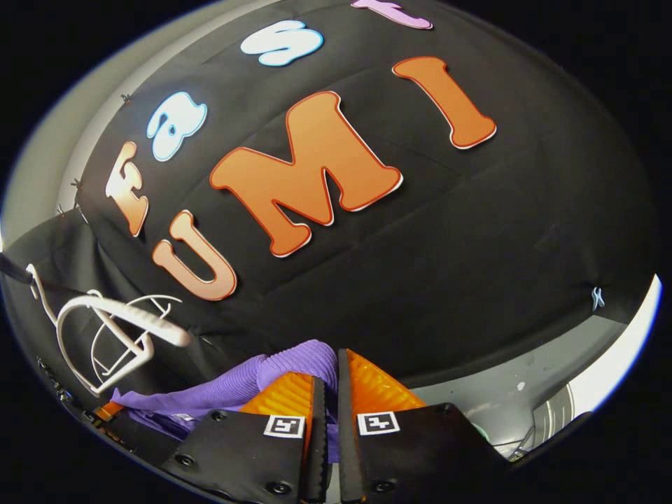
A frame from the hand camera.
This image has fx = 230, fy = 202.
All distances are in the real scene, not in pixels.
[request] Kindly provide the distance between the spot at pixel [215, 364] and the spot at pixel [479, 369].
[reply] 133.5 cm.
[request] What is the distance between the spot at pixel [318, 320] and the spot at pixel [359, 299], measured point to point?
[reply] 16.0 cm.
[request] quick q: the spot at pixel [215, 364] farther from cam than the spot at pixel [461, 170]?
[reply] Yep.
[request] What distance is the spot at pixel [353, 317] from the camera at?
[reply] 66.9 cm.
[request] Between the spot at pixel [479, 369] and the spot at pixel [318, 320], what's closest to the camera?
[reply] The spot at pixel [318, 320].
[request] What's the camera depth reading for the spot at pixel [431, 353]?
[reply] 77.0 cm.
